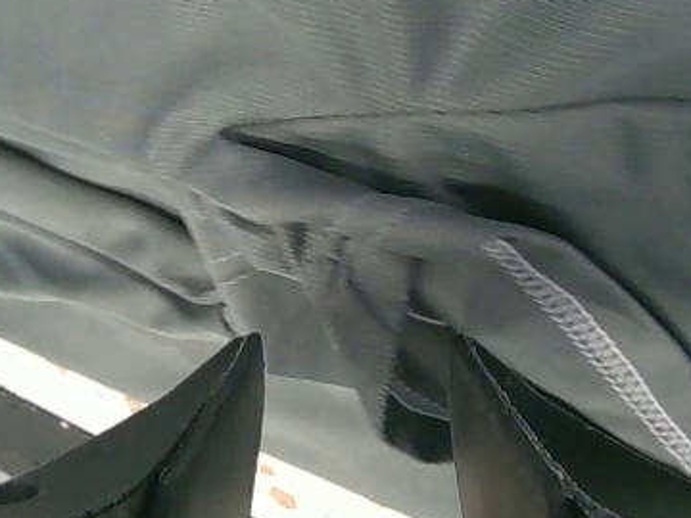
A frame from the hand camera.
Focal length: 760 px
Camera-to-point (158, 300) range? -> About 209 mm
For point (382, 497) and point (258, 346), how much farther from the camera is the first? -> About 107 mm
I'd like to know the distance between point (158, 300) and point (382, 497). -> About 99 mm
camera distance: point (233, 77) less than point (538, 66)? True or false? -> False
